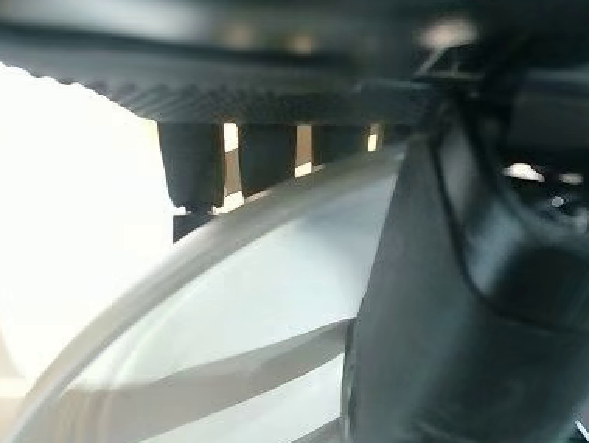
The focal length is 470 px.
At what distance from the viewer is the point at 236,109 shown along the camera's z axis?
2.79 inches

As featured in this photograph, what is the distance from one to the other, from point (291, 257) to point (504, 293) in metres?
0.059

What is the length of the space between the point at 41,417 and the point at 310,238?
6.8 centimetres

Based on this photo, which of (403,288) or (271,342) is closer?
(403,288)

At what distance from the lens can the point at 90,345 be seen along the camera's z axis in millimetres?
97

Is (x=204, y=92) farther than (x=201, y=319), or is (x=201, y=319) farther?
(x=201, y=319)

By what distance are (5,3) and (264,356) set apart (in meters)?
0.093

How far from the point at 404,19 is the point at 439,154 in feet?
0.048

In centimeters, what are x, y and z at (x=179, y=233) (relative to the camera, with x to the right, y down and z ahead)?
(-2.6, 0.3, 11.2)

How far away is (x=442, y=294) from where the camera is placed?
0.181ft

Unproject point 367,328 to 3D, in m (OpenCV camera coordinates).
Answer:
(0.013, 0.018, 0.079)

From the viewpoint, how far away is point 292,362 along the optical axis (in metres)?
0.128

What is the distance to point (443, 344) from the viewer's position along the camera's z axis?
5.8 cm

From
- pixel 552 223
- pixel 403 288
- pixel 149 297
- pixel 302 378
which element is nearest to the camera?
pixel 552 223

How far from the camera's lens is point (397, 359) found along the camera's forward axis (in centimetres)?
7.0

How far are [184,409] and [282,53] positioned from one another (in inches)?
4.05

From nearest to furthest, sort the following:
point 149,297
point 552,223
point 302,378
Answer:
point 552,223
point 149,297
point 302,378

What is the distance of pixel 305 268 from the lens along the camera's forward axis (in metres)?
0.106

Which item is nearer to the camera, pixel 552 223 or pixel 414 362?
pixel 552 223

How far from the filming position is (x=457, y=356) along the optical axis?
0.058 meters

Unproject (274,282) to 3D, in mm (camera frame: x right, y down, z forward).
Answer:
(-4, 14, 107)

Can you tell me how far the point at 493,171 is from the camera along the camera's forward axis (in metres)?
0.048

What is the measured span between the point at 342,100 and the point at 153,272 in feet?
0.171
